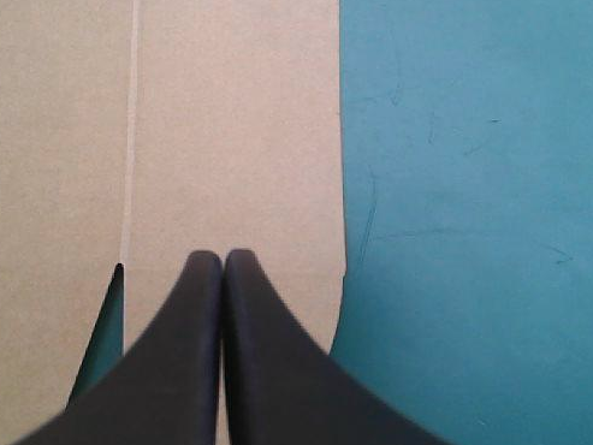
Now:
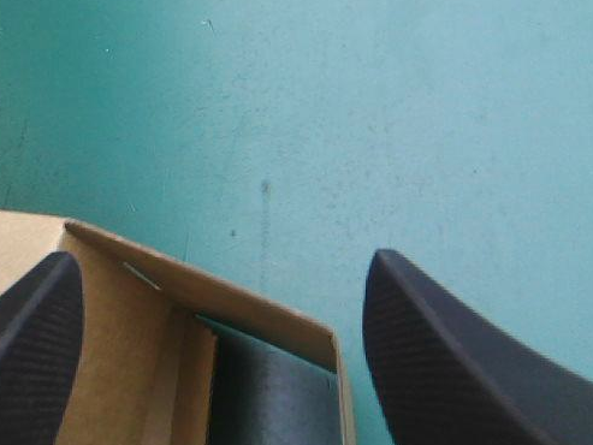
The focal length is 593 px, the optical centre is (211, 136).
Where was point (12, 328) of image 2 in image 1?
on the gripper
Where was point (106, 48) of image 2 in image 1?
out of view
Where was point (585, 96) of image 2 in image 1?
out of view
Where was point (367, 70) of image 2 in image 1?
out of view
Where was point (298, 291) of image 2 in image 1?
out of view
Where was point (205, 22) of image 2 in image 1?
out of view
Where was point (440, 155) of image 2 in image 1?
out of view
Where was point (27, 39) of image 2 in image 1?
out of view
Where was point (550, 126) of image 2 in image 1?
out of view
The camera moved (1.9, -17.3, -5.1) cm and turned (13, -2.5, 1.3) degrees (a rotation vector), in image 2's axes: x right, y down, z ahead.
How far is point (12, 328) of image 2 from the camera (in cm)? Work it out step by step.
Same point in image 1: it moves with the camera, so can't triangulate
Estimated depth ≈ 8.5 cm
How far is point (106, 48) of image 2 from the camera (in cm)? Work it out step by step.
Same point in image 1: out of view, so can't triangulate
Estimated depth ≈ 47.9 cm
